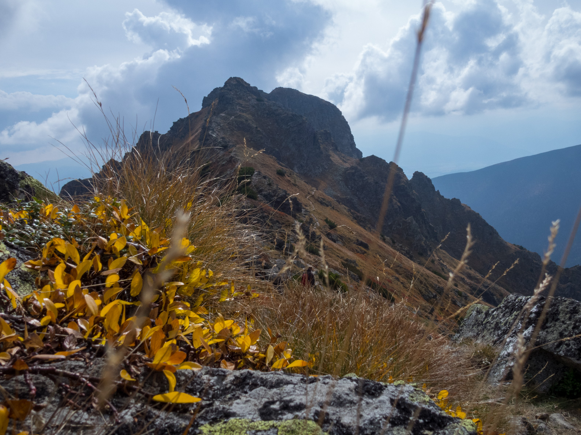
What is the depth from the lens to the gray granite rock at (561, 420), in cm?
377.1
